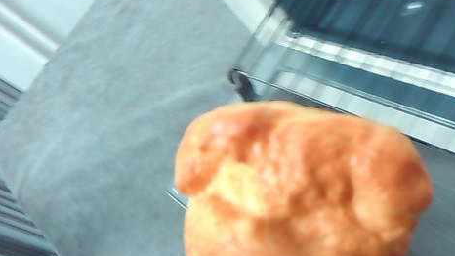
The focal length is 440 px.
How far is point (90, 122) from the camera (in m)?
0.591
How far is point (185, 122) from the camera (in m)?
0.486
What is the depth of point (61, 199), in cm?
54.8
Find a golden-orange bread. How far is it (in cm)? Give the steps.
Position in the image: (309, 197)
Edge pixels: (176, 183), (407, 247)
Size in pixels = √((407 - 176)² + (247 - 183)²) = 240 px
True size ≈ 4.6 cm
Distance = focal length · true size / size in pixels = 440 · 4.6 / 240 = 8.4 cm
